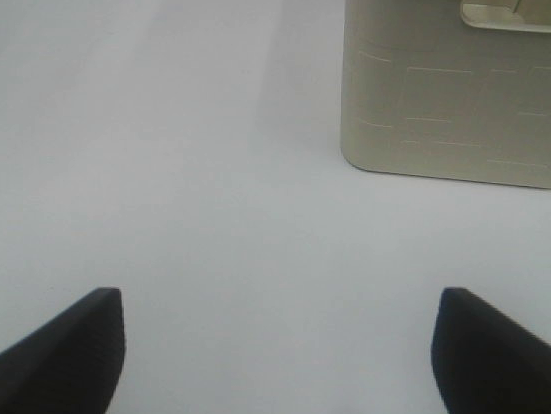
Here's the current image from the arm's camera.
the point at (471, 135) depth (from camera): 16 inches
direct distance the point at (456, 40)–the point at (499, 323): 11 inches
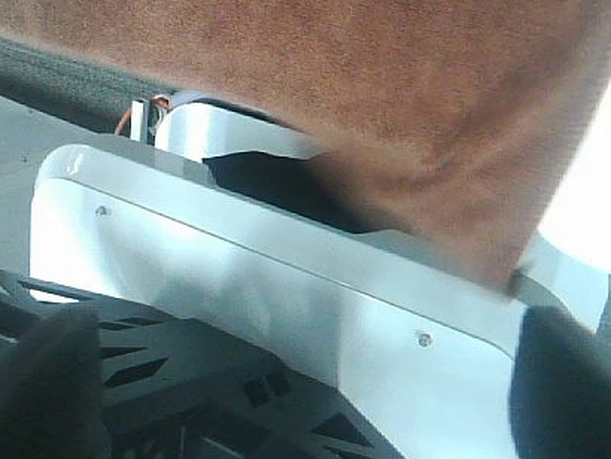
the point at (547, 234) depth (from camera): 11 inches
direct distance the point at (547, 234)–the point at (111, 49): 8 inches
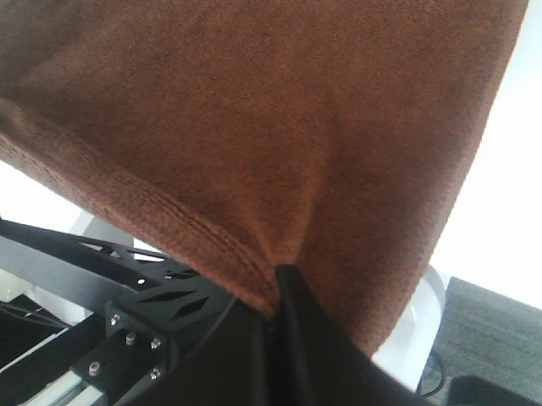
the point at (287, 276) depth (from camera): 4 inches
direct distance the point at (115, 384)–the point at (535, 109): 15 inches
